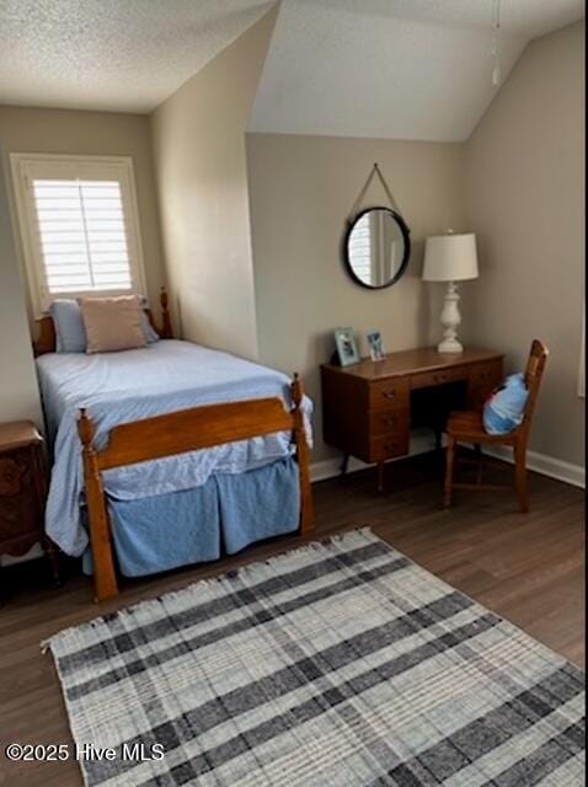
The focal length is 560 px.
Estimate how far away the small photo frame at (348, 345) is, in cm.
343.4
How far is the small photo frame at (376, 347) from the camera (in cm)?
351.2
